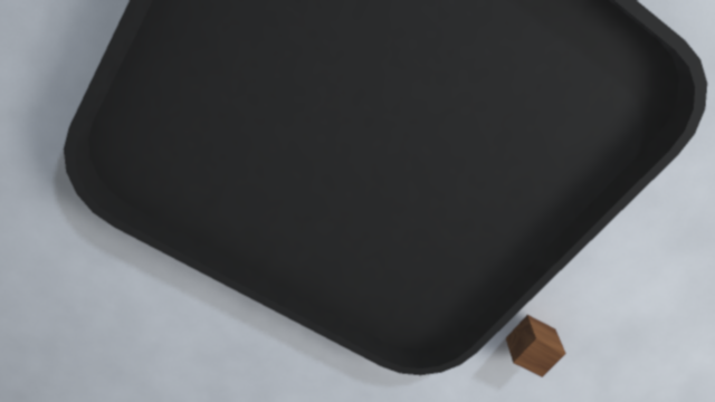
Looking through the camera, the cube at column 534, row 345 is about 36.2 cm away.
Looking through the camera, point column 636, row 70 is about 30.2 cm away.
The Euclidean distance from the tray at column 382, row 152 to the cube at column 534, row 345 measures 15.1 cm.
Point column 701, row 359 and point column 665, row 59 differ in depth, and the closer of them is point column 665, row 59.
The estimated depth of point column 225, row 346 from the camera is 39.4 cm.
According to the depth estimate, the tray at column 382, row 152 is 32.5 cm from the camera.
